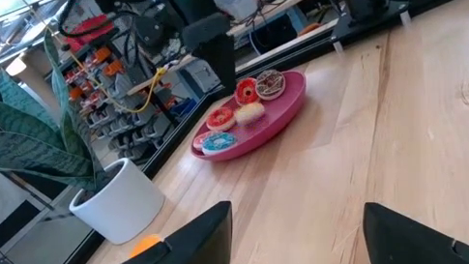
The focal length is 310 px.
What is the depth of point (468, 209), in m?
0.193
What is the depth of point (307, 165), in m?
0.319
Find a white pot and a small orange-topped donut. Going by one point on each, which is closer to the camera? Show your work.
White pot: at (119, 211), depth: about 38.8 cm
Small orange-topped donut: at (246, 95), depth: about 52.4 cm
Compare the depths: 38.8 < 52.4
Closer to the camera: white pot
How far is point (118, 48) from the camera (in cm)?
258.4
